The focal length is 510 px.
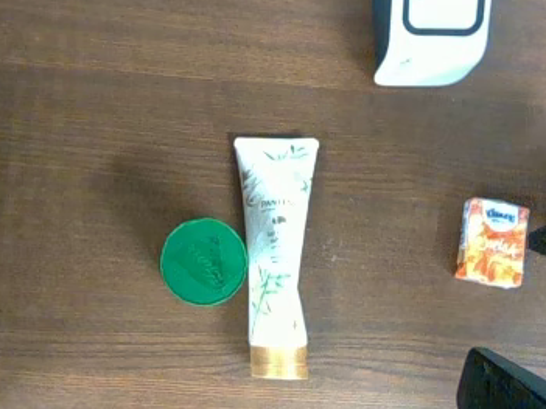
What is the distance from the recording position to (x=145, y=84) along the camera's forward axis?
47.5cm

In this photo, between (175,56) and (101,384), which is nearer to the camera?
(101,384)

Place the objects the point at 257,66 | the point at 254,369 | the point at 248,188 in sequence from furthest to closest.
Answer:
the point at 257,66 → the point at 248,188 → the point at 254,369

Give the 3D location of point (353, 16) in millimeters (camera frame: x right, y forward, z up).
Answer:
(80, 521, 191)

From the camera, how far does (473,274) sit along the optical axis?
1.571ft

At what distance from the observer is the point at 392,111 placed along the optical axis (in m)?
0.513

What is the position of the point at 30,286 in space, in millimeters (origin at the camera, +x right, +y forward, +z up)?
(-217, 430, -74)

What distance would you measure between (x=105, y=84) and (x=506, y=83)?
15.81 inches

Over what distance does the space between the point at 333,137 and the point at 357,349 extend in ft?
0.653

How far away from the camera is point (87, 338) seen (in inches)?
17.00

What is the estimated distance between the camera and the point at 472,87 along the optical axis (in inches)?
20.90

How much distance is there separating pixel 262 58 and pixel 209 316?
25.3 cm

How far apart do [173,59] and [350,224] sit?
9.17 inches

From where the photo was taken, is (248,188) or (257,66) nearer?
(248,188)

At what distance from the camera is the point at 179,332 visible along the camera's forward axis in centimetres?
44.7

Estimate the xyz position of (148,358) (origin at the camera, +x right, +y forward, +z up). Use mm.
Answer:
(-111, 439, -137)

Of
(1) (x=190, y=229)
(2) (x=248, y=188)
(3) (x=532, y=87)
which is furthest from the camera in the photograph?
(3) (x=532, y=87)

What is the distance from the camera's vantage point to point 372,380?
0.470 meters

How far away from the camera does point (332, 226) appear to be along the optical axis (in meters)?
0.485

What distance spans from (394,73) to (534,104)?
6.18 inches

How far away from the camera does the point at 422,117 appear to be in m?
0.517

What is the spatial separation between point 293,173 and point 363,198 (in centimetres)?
8.2

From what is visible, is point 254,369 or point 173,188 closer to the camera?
point 254,369
